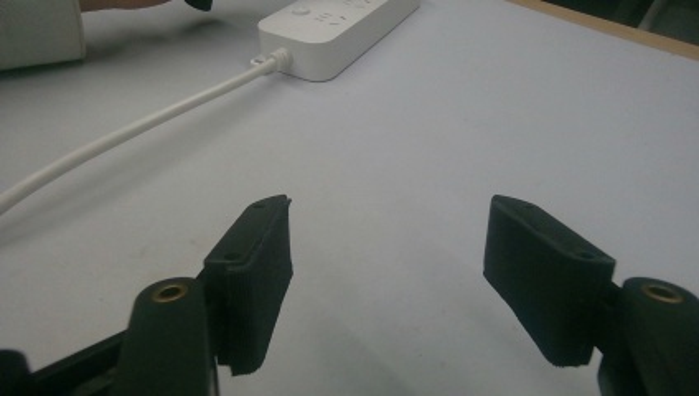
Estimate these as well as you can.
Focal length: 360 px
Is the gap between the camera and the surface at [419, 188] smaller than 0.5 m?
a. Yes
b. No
a. Yes
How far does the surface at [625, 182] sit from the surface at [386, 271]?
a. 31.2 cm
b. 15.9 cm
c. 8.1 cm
b. 15.9 cm
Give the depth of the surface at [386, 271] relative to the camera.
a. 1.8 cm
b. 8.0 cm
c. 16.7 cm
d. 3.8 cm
c. 16.7 cm
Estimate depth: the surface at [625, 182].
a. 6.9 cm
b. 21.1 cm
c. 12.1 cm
b. 21.1 cm
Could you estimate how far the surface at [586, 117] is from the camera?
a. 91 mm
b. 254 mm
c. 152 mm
b. 254 mm
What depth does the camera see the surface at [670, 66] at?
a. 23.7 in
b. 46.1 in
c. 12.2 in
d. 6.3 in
c. 12.2 in
